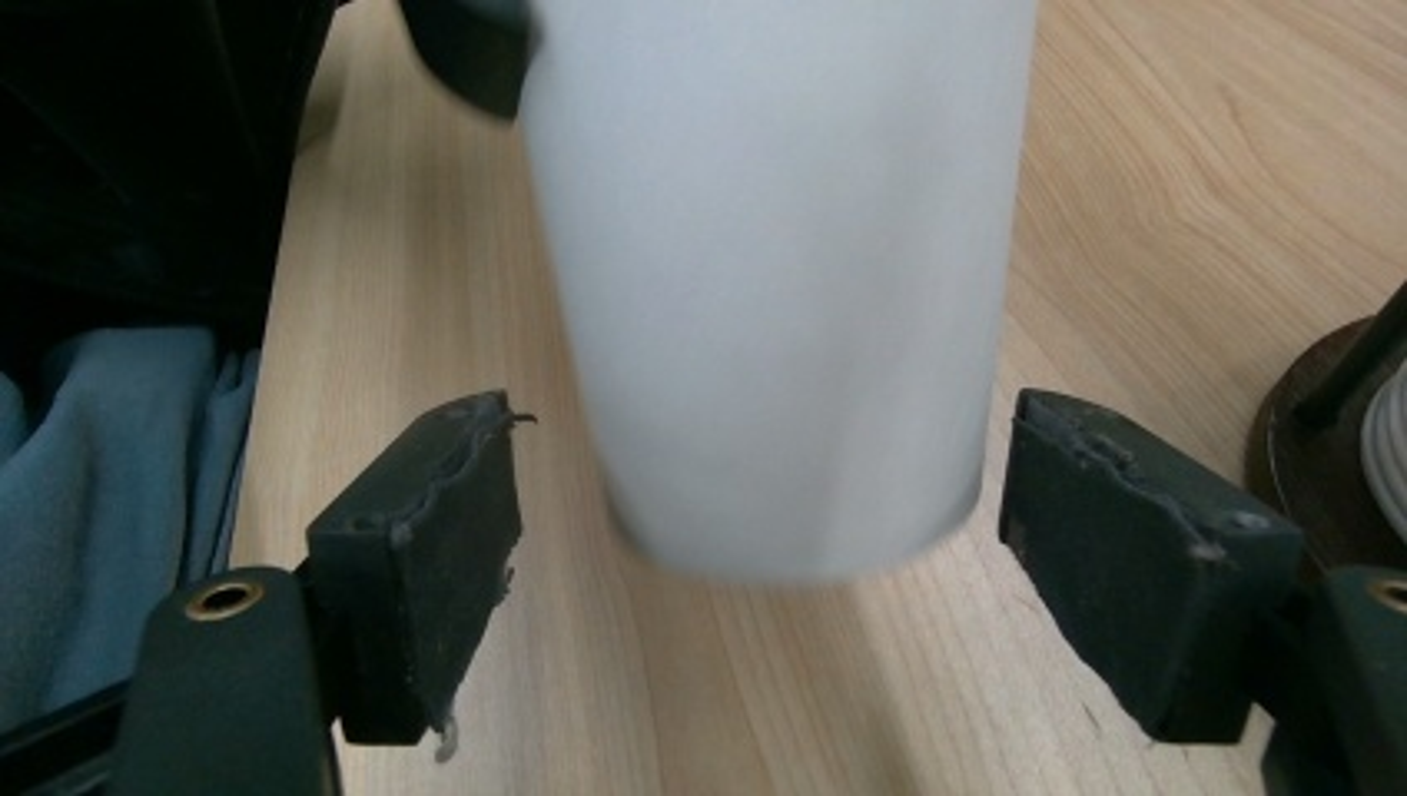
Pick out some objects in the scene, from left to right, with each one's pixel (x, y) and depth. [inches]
blue cloth: [117, 479], 7.8 in
white coiled object: [1385, 422], 5.9 in

